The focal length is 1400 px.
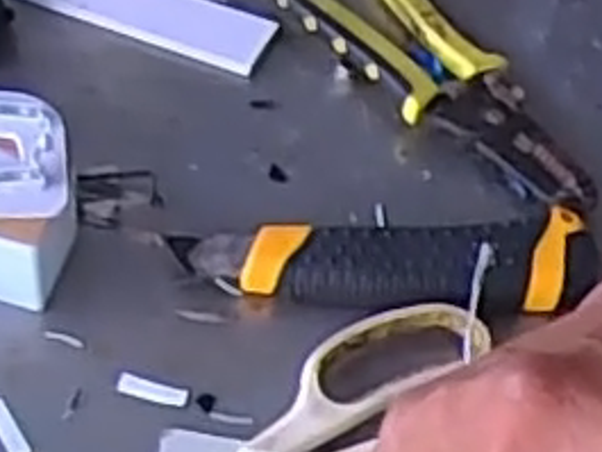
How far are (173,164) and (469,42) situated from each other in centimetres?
14.0

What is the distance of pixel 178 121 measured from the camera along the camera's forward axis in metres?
0.584

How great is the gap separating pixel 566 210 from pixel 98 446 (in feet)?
0.669

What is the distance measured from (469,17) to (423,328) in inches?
6.62

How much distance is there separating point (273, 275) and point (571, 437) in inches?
11.06

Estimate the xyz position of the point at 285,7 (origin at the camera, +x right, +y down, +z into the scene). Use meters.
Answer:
(-0.007, -0.094, 0.609)

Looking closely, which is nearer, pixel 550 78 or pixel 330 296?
pixel 330 296

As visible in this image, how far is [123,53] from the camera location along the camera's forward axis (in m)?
0.606

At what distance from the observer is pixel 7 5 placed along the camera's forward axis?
601 mm

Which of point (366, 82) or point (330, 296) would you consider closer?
point (330, 296)

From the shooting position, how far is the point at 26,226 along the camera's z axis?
49.6cm

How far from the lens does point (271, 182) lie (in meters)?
0.569

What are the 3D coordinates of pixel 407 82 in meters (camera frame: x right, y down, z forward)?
(0.045, -0.060, 0.587)

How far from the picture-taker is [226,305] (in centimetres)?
53.3

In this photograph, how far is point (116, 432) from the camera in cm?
49.8

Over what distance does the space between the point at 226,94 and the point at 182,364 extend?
0.436 ft

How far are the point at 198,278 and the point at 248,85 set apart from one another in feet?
0.342

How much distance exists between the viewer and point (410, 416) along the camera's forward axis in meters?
0.285

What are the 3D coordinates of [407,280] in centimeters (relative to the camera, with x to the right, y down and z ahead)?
(4.1, 2.1, 52.9)

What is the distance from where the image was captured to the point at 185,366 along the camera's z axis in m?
0.518
